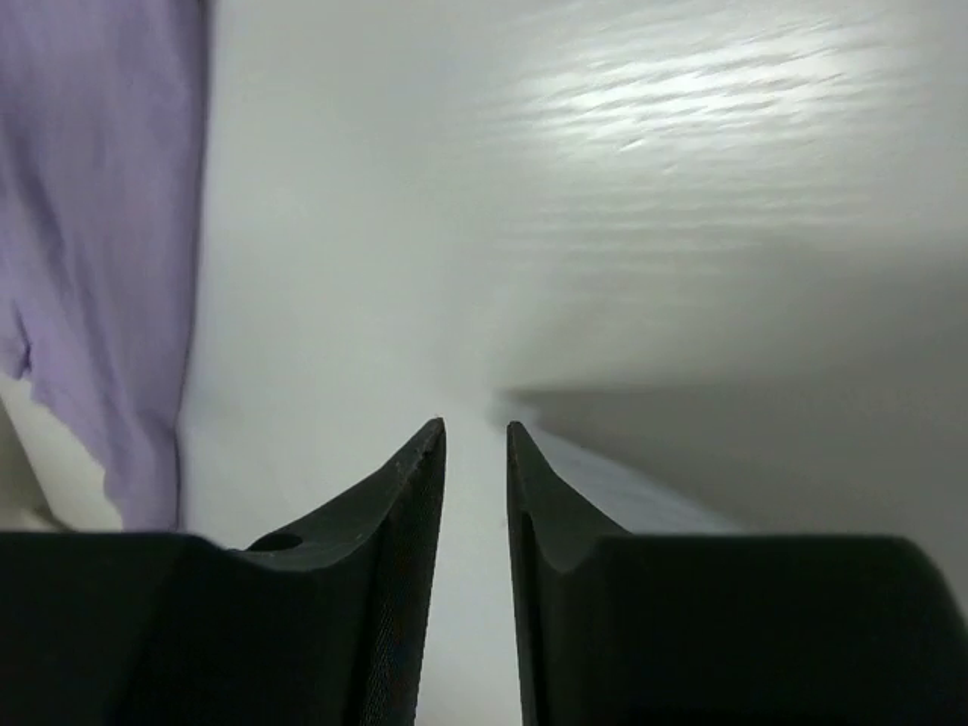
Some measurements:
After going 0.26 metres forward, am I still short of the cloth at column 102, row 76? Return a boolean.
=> false
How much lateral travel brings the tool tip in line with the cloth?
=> left 0.137 metres
